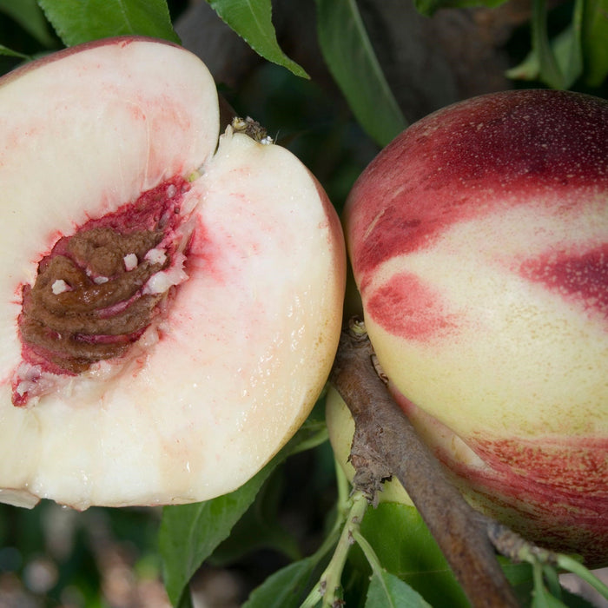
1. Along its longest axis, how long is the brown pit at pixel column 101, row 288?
My estimate is 4.5 centimetres.
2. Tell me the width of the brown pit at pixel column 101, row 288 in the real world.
I'd put it at 2.0 centimetres.
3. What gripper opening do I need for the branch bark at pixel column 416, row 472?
Around 1.1 centimetres, I'd say.
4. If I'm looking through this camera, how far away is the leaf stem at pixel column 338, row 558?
18.2 centimetres from the camera.
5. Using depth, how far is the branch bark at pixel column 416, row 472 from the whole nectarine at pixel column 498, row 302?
Around 2.8 centimetres, point to point.
